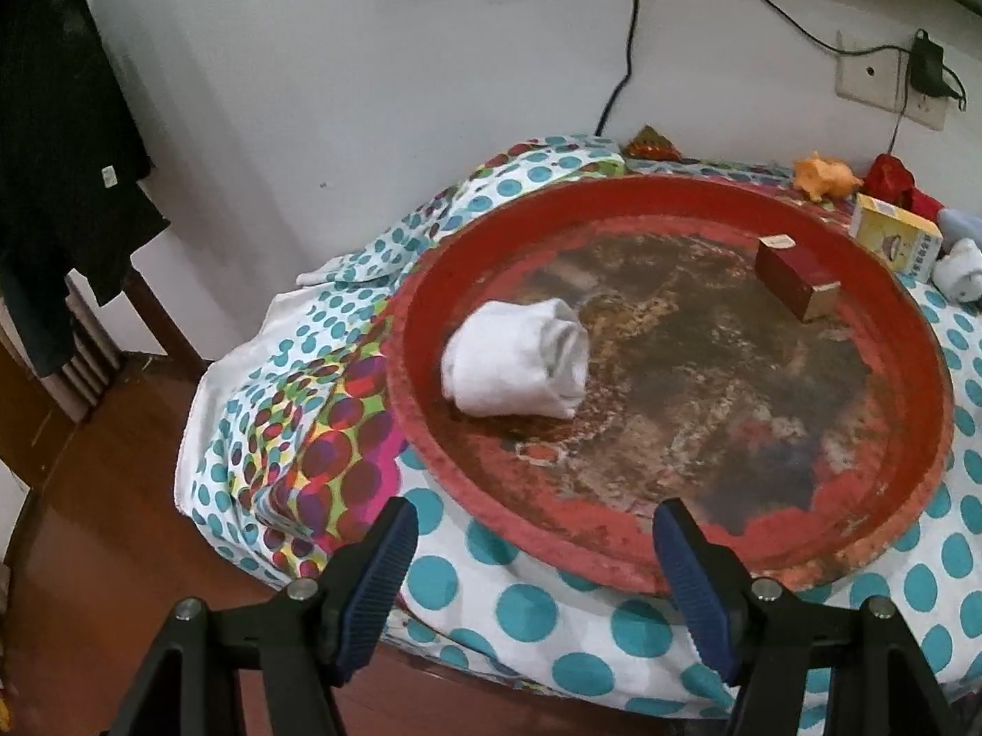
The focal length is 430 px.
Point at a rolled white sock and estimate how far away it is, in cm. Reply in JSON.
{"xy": [516, 366], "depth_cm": 17.9}
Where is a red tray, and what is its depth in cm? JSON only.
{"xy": [430, 296], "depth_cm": 26.0}
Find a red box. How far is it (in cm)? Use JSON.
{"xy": [796, 278], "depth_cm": 23.0}
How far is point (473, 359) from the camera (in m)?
0.19
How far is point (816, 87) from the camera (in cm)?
31.8
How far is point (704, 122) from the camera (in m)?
0.41
